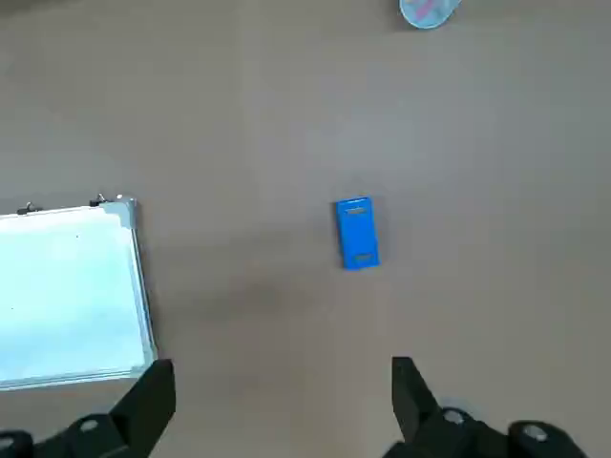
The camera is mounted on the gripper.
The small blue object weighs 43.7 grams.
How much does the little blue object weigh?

It weighs 43.7 grams.

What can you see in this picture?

I can see a small blue object, a white panel with black clips, part of a light blue round item at the top, and two black gripper fingers, all over a plain greyish-brown surface.

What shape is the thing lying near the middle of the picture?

It's a rectangle, a bit longer than it is wide.

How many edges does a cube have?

A cube has twelve edges.

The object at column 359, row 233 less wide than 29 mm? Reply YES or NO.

NO

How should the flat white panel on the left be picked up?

Grip it firmly by its edge, keeping clear of the little black clips along the top.

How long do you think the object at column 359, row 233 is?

About 112 mm, I think.

